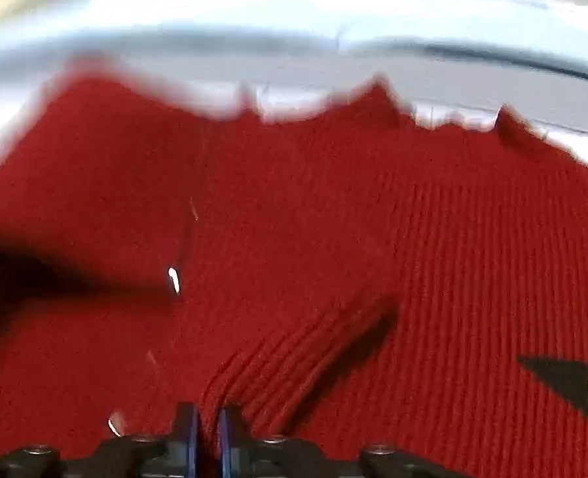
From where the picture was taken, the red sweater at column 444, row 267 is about 9.5 in away.
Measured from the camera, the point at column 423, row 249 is 9.9 in away.
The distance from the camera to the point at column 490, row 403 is 7.5 in.
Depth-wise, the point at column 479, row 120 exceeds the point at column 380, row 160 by 2.2 in.
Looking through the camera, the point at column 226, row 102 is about 15.9 in away.
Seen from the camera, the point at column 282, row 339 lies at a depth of 6.6 in.
